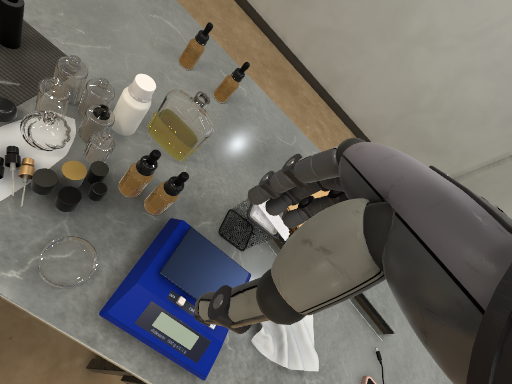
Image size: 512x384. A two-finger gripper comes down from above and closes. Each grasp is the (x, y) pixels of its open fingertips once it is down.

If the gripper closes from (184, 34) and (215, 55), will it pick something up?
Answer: No

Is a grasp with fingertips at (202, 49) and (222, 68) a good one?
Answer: No

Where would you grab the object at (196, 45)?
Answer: [[187, 26], [217, 47]]

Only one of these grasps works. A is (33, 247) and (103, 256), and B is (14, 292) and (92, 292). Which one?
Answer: A

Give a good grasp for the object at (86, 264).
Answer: [[33, 246], [100, 279]]

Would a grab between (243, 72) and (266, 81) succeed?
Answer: No

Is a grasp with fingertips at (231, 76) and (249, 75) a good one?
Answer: Yes

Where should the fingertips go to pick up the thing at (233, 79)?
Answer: [[232, 69], [246, 78]]

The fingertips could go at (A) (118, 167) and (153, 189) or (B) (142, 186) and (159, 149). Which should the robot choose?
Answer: B

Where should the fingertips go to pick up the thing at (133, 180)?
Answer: [[132, 153], [163, 176]]

